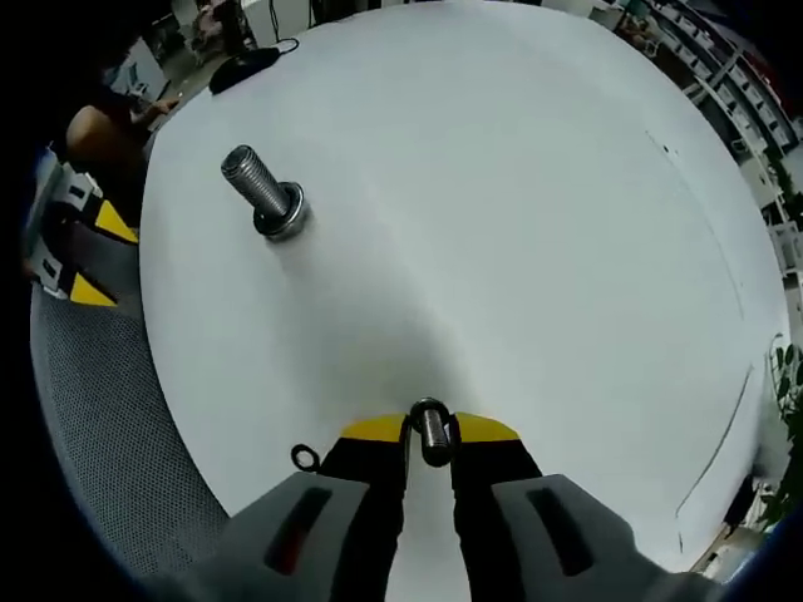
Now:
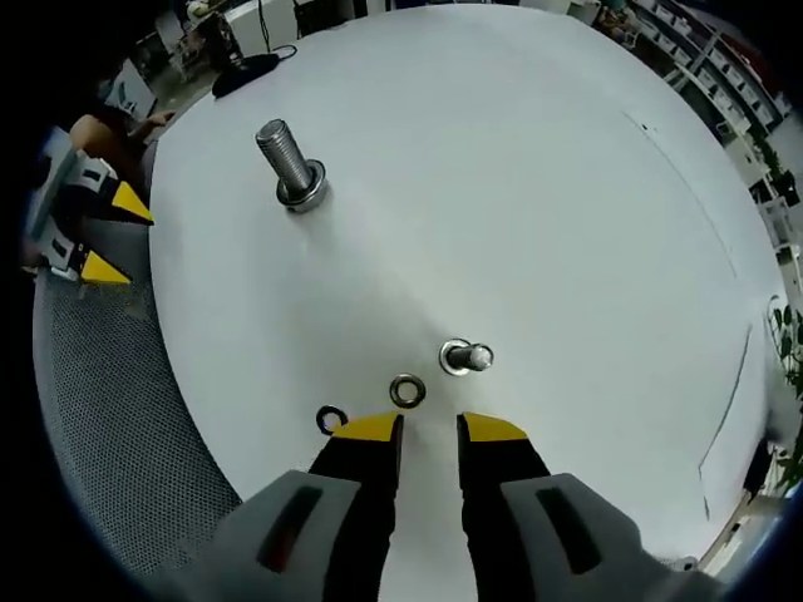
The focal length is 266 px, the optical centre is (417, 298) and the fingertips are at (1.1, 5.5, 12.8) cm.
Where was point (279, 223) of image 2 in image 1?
[259, 250]
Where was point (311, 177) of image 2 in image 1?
[289, 203]
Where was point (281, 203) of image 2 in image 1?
[259, 233]
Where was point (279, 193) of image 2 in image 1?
[256, 222]
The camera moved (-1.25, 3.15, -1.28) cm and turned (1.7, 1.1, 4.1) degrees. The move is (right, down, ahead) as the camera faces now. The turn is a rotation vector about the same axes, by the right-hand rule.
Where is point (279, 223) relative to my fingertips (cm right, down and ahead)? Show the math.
In image 1: (259, 250)
Lens distortion: too large to triangulate
Depth ≈ 16.4 cm
Right of the camera ≈ -9.8 cm
Down from the camera ≈ -5.3 cm
Offset = (right, down, depth) − fingertips = (-9.8, -5.3, 16.4) − (1.1, 5.5, 12.8) = (-10.9, -10.8, 3.6) cm
Would the fingertips close on that exact spot? no
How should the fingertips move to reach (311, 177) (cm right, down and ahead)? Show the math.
In image 1: (289, 203)
Lens distortion: too large to triangulate
Depth ≈ 15.0 cm
Right of the camera ≈ -6.9 cm
Down from the camera ≈ -7.9 cm
Offset = (right, down, depth) − fingertips = (-6.9, -7.9, 15.0) − (1.1, 5.5, 12.8) = (-8.0, -13.4, 2.2) cm
Would the fingertips close on that exact spot? no
